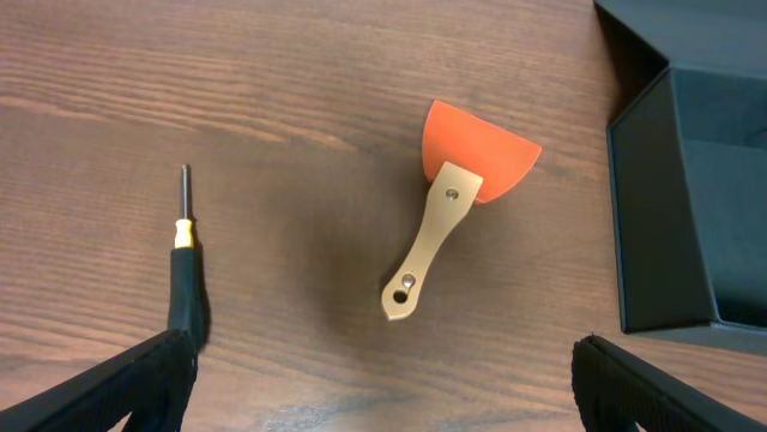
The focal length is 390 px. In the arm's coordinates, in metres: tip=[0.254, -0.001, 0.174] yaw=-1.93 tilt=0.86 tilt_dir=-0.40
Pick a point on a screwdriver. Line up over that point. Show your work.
Screwdriver: at (185, 313)
Where the gripper would land: (371, 371)
Offset right in the image ≈ -0.125 m
Offset up in the image ≈ 0.033 m
Image right, in the arm's axes = (cos(yaw), sin(yaw)) = (cos(-1.93), sin(-1.93)) = (-0.352, -0.936)
Image up, in the arm's axes = (-sin(yaw), cos(yaw)) = (0.936, -0.352)
Move = offset right × image right + offset up × image up = -0.125 × (-0.352, -0.936) + 0.033 × (0.936, -0.352) = (0.075, 0.105) m
Goal = tip + move = (0.254, -0.001) + (0.075, 0.105) = (0.329, 0.104) m
Distance to move = √(0.075² + 0.105²) = 0.129 m
Already lined up (within 0.02 m)? 0.129 ≥ 0.02, so no
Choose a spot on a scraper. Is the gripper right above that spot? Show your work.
Scraper: at (481, 157)
Where the gripper would land: (371, 371)
Offset right in the image ≈ 0.087 m
Offset up in the image ≈ 0.162 m
Image right, in the arm's axes = (cos(yaw), sin(yaw)) = (cos(-1.93), sin(-1.93)) = (-0.352, -0.936)
Image up, in the arm's axes = (-sin(yaw), cos(yaw)) = (0.936, -0.352)
Move = offset right × image right + offset up × image up = 0.087 × (-0.352, -0.936) + 0.162 × (0.936, -0.352) = (0.121, -0.138) m
Goal = tip + move = (0.254, -0.001) + (0.121, -0.138) = (0.375, -0.139) m
Distance to move = √(0.121² + (-0.138)²) = 0.184 m
Lined up (within 0.02 m)? 0.184 ≥ 0.02, so no
